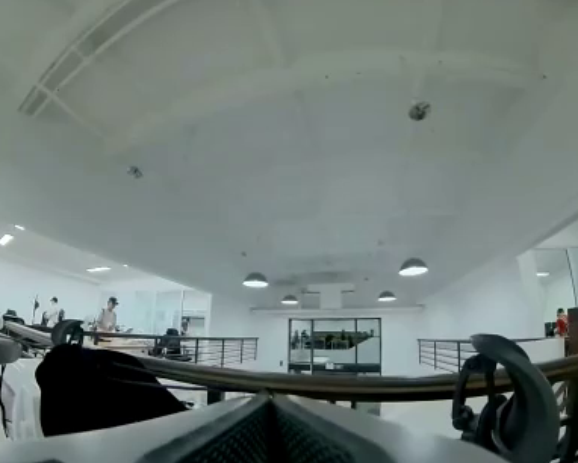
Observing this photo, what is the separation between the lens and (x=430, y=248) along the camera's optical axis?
4662 mm

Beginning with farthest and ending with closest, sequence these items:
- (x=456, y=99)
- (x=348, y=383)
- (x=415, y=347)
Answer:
(x=415, y=347) > (x=456, y=99) > (x=348, y=383)

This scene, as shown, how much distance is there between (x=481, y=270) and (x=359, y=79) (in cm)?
381.7

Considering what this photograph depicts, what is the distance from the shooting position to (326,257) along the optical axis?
17.368 feet

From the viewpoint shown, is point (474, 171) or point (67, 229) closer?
point (67, 229)

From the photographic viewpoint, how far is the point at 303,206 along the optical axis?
3.86 m

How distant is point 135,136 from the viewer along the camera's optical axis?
251.4 centimetres

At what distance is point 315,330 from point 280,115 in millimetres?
5949

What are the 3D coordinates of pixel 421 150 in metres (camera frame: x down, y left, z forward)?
(-1.093, -1.685, 2.774)

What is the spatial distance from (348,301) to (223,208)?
4390mm

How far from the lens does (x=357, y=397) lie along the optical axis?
556 mm

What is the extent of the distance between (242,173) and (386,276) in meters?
4.66

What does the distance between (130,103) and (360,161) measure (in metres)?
2.84

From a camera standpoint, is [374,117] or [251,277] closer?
[374,117]

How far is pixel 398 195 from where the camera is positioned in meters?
3.51

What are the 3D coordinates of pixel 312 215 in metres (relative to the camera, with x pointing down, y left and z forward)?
(-0.282, -0.409, 4.050)

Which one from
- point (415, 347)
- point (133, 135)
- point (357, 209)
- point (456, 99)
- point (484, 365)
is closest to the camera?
point (484, 365)

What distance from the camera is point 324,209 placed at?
3.91 metres

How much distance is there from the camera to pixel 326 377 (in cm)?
61.7

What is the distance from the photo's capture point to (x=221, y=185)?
3.40 m

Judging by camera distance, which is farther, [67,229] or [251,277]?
[251,277]

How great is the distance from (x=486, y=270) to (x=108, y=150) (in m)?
6.15

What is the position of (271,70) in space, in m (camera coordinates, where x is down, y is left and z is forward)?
(-1.607, 0.153, 2.134)
